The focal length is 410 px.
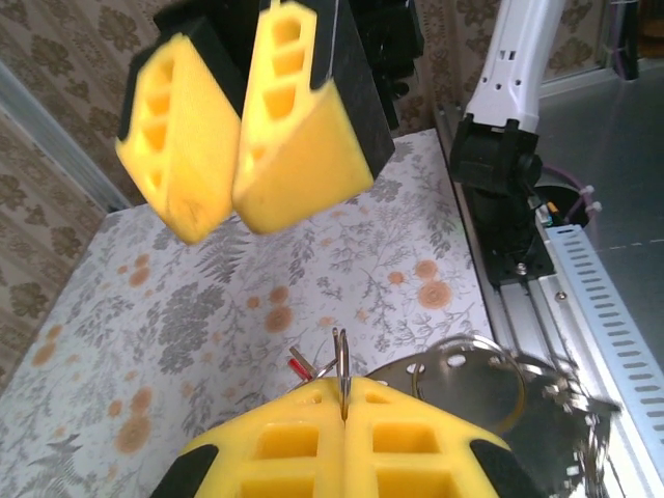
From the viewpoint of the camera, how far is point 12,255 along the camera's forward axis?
2.292 feet

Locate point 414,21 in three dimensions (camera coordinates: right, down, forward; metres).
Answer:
(0.027, -0.078, 0.136)

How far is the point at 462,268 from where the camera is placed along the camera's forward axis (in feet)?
1.632

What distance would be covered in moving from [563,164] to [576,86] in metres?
0.198

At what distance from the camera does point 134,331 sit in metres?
0.604

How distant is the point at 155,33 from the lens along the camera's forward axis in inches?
26.04

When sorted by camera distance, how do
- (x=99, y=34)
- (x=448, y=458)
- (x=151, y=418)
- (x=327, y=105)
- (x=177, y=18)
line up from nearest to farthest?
(x=448, y=458) < (x=327, y=105) < (x=177, y=18) < (x=151, y=418) < (x=99, y=34)

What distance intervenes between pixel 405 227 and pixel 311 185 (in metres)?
0.478

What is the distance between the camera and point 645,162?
51.6cm

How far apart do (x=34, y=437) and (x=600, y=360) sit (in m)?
0.682

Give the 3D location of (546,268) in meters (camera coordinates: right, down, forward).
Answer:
(0.238, 0.021, 0.455)

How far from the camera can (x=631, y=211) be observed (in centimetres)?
47.7

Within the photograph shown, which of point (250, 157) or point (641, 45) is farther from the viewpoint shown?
point (641, 45)

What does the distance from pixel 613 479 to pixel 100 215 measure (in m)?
0.986

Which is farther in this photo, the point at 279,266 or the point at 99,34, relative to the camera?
the point at 99,34

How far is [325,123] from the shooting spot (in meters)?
0.099

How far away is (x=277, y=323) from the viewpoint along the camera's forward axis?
530 mm
